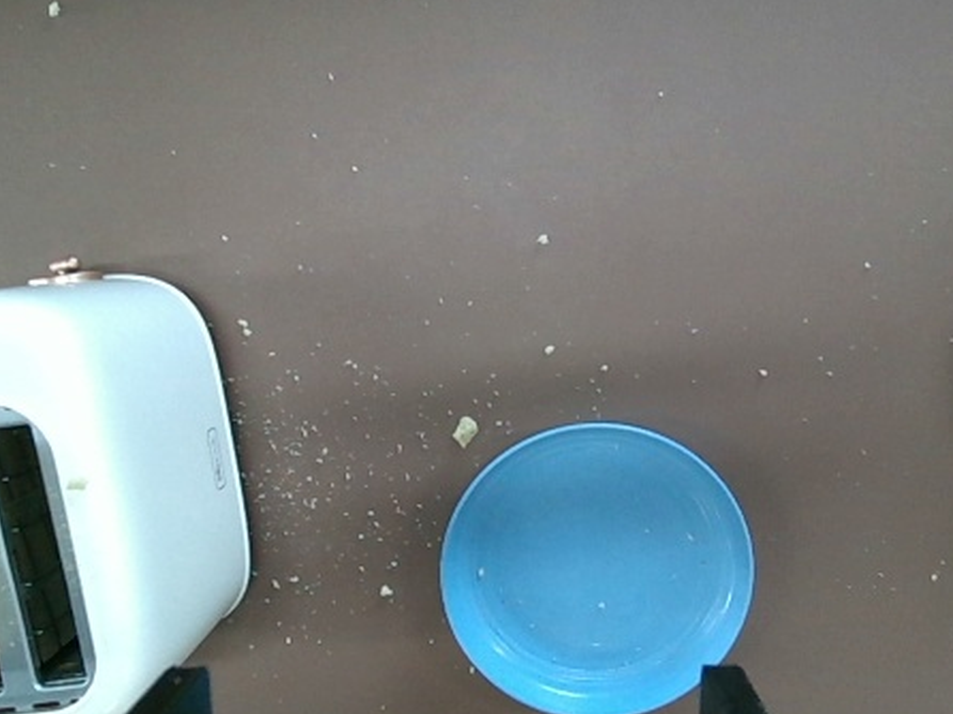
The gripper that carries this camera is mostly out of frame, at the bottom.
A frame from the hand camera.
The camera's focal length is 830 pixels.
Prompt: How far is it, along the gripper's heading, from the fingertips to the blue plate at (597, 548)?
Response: Looks like 37.0 cm.

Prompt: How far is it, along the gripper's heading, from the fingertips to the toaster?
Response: Looks like 21.4 cm.

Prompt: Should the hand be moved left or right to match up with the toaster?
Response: Left, that's it.

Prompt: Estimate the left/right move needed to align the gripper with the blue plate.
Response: 6.5 cm right to line up with the blue plate.

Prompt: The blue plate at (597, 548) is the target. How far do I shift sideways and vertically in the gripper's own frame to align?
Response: The sideways and vertical offset from the gripper's axis to the blue plate at (597, 548) is 6.5 cm right and 8.6 cm down.

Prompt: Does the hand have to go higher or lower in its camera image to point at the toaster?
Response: Up, in its own frame.

